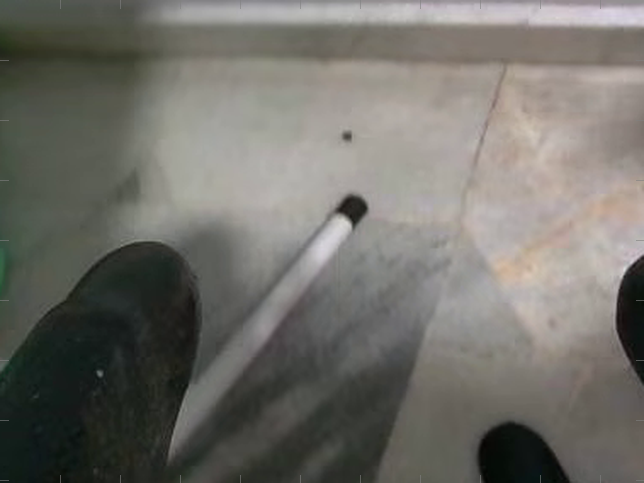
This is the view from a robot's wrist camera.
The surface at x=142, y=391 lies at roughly 3.1 inches from the camera.
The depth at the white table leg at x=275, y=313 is 24.7 inches.
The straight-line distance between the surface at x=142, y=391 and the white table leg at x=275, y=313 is 21.7 inches.
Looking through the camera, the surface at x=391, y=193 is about 27.5 inches away.
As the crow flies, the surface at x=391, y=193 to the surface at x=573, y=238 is 7.2 inches.
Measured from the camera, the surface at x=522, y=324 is 25.5 inches away.
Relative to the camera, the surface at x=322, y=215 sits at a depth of 28.1 inches.
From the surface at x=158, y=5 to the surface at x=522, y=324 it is 19.2 inches.
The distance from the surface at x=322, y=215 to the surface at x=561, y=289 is 9.8 inches.
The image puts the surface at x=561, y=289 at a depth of 25.3 inches.
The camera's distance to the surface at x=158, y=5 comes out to 28.2 inches.
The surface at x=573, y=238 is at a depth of 25.5 inches.
